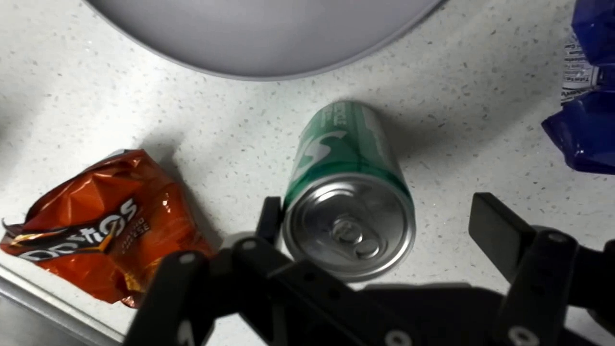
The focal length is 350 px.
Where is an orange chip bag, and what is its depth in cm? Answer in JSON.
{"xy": [99, 232], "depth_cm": 21.9}
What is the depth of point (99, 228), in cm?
21.7
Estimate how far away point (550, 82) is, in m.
0.21
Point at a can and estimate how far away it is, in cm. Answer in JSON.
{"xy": [349, 226], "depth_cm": 14.0}
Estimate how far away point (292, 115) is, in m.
0.23
